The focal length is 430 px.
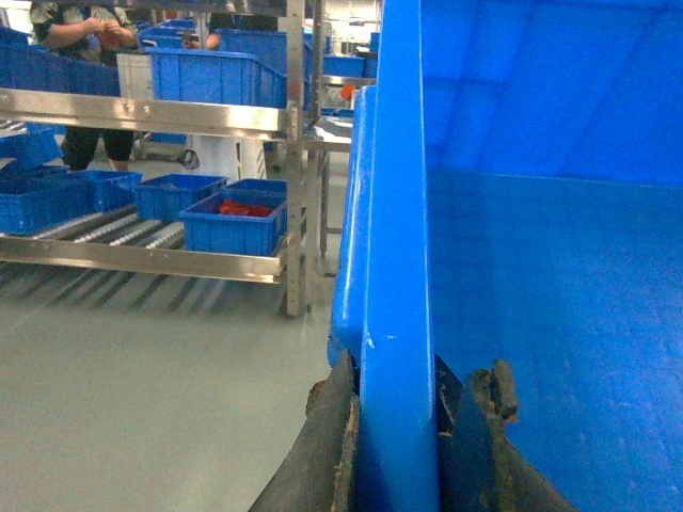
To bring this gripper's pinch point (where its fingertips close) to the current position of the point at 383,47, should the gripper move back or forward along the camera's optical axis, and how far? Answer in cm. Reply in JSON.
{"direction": "forward", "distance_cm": 4.9}

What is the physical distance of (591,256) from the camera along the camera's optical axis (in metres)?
0.30

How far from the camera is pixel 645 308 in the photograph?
27.7cm

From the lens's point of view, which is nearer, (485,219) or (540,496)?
(540,496)

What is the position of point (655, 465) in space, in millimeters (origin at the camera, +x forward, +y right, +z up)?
(225, 157, -105)

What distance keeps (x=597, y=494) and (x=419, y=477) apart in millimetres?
200

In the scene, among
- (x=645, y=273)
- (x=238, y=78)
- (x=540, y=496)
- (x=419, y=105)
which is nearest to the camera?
(x=540, y=496)

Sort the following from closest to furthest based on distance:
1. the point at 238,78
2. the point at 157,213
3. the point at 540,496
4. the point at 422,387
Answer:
the point at 540,496, the point at 422,387, the point at 238,78, the point at 157,213

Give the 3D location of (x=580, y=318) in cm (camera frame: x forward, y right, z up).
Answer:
(27.1, 14.2, -3.3)

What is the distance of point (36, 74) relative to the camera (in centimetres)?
165.5

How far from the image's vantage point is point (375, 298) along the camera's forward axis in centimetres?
9.3

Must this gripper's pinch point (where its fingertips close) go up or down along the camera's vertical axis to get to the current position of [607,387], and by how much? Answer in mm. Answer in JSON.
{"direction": "down", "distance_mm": 48}

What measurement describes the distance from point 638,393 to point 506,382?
235 mm

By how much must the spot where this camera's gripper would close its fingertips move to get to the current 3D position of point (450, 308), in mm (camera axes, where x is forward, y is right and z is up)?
(169, 52, -4)

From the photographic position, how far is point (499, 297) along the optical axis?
0.28 m

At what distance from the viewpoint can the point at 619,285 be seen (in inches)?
11.28

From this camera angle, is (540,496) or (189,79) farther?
(189,79)

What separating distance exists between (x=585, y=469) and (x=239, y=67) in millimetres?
1449

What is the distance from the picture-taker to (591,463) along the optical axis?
22.5 cm

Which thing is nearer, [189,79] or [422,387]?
[422,387]

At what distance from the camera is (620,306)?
0.28 metres

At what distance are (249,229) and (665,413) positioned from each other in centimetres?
153.6

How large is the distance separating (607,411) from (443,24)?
0.772ft

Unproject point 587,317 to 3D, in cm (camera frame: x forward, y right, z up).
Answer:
(27.2, 14.7, -3.3)

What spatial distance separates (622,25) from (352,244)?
225 mm

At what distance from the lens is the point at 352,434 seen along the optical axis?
73 mm

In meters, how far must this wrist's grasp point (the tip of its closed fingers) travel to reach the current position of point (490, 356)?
0.17
